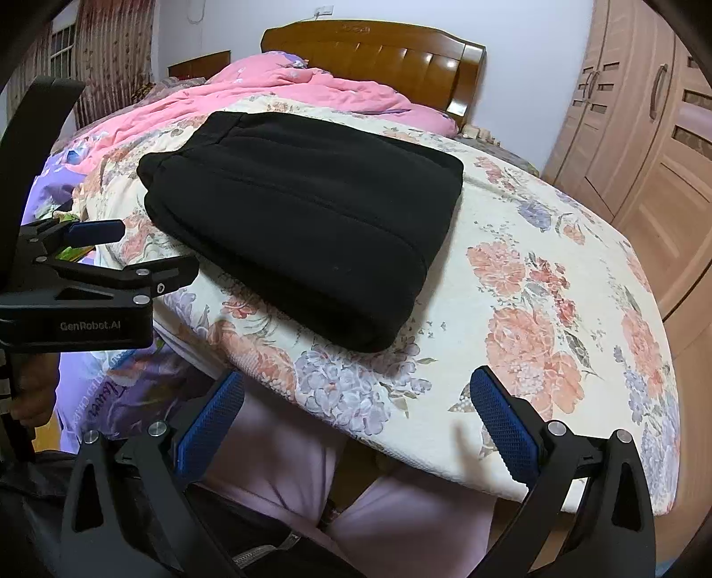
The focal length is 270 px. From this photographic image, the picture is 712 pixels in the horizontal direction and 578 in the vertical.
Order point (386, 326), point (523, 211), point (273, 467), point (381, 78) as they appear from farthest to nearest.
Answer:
point (381, 78), point (523, 211), point (273, 467), point (386, 326)

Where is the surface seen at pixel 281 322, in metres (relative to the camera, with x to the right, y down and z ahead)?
(-0.051, 0.018, 0.178)

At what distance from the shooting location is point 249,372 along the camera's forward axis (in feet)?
0.512

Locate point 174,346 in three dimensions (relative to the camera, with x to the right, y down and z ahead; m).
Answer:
(-0.233, 0.065, 0.286)

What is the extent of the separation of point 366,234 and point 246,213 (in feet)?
0.247

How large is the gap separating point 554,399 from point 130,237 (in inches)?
16.73

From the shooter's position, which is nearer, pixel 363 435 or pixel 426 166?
pixel 363 435

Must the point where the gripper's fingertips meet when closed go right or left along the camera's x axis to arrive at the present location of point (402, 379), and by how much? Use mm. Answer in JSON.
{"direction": "right", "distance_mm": 26}

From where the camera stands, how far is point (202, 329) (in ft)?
0.545

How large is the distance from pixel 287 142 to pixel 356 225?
0.169 meters

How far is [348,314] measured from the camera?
135mm

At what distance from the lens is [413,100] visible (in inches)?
54.44

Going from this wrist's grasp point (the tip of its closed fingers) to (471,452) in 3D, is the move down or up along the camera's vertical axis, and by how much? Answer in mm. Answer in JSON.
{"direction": "down", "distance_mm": 58}

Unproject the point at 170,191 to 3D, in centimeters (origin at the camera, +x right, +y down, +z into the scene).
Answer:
(-14.9, -8.2, 16.8)

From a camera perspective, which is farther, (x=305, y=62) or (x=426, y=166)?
(x=305, y=62)

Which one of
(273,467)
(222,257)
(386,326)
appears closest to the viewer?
(386,326)

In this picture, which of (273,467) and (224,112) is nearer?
(273,467)

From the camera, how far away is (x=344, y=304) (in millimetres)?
130

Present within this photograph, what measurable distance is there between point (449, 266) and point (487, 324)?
64 millimetres

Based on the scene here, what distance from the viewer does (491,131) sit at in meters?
1.431

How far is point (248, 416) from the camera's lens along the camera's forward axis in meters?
0.230

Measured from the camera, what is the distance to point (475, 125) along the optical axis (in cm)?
146.1

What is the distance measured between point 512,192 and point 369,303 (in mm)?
380

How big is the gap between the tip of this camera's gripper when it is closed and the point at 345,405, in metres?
0.034

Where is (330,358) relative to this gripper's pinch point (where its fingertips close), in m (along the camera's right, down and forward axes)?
(-0.018, 0.003, 0.037)

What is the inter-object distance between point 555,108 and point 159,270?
201.0 cm

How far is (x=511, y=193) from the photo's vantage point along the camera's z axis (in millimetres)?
365
